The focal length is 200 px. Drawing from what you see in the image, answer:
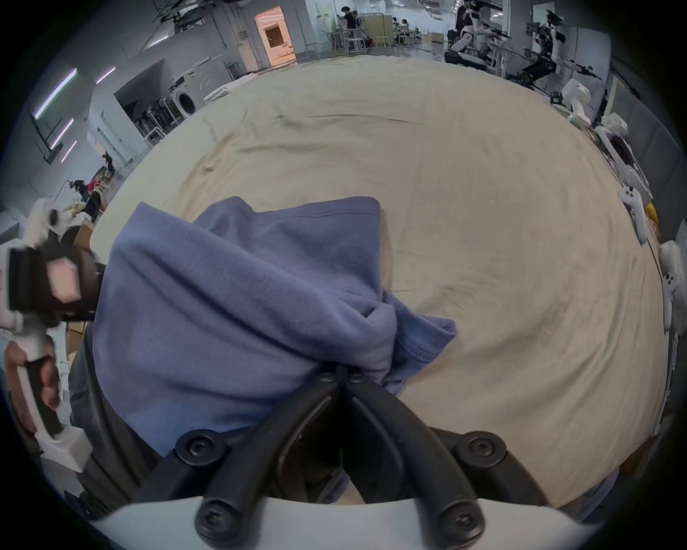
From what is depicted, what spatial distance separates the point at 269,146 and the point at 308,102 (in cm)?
13.3

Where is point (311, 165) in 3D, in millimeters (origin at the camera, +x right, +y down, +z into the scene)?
(-28, -94, 156)

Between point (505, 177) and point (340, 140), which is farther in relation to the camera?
point (340, 140)

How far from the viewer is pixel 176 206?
178 millimetres

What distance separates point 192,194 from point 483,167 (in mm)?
295

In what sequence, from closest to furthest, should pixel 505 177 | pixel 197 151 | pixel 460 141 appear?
pixel 505 177
pixel 460 141
pixel 197 151

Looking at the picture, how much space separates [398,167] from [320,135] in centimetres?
9.6

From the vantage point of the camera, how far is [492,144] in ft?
0.47

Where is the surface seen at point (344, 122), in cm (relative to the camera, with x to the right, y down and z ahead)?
(0.1, -16.7, 18.2)

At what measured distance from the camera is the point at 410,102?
194mm

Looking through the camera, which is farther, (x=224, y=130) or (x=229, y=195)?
(x=224, y=130)

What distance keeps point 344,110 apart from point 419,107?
0.312 feet

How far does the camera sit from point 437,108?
18.2 cm

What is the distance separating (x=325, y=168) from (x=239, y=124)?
0.24 m

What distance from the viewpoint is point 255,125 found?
225 mm

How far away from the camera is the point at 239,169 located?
0.17 metres

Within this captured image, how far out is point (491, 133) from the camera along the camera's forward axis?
0.15 meters

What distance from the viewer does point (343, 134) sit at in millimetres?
170

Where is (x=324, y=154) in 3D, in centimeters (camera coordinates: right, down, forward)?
(-1.7, -10.6, 15.8)

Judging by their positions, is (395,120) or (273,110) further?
(273,110)

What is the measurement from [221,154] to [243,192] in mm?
121

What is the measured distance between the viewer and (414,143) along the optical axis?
150 millimetres

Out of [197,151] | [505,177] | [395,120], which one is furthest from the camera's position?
[197,151]
